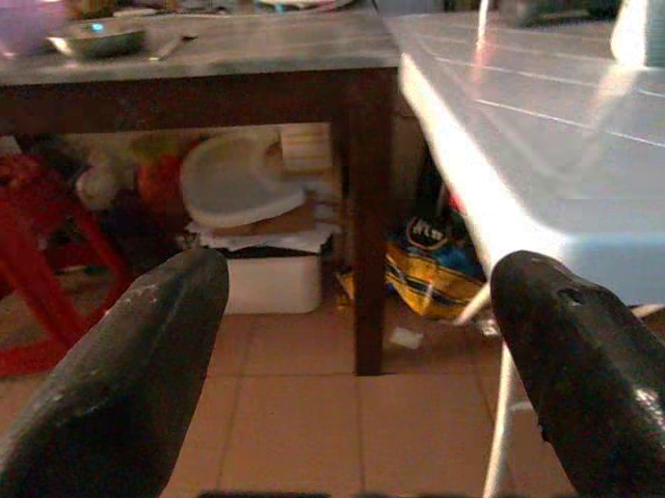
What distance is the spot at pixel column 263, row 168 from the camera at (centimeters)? 114.0 centimetres.
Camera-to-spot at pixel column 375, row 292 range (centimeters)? 81.3 centimetres.
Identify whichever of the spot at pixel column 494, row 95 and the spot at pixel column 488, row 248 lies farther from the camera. The spot at pixel column 494, row 95.
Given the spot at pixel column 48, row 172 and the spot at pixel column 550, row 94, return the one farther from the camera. The spot at pixel column 48, row 172.
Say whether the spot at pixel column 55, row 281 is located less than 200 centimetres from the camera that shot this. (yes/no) Yes.
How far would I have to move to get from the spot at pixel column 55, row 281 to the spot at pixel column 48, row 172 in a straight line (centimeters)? 23.2 centimetres.
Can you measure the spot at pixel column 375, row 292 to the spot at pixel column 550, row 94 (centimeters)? 52.2 centimetres.
